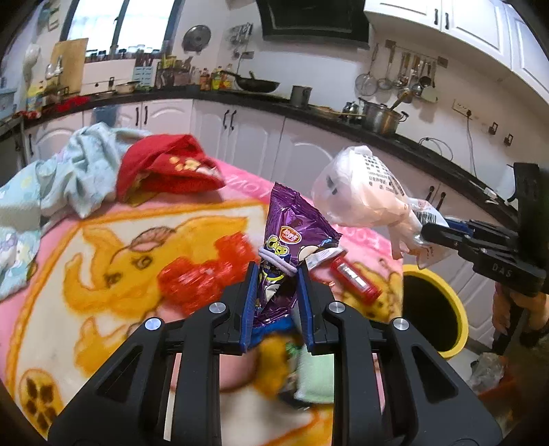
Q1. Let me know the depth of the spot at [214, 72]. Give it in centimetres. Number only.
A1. 158.4

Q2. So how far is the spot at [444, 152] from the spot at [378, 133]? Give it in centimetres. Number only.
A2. 43.9

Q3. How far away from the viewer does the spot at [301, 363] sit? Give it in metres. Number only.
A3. 0.146

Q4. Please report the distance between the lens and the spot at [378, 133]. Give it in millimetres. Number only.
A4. 994

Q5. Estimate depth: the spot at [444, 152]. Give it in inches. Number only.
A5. 34.9

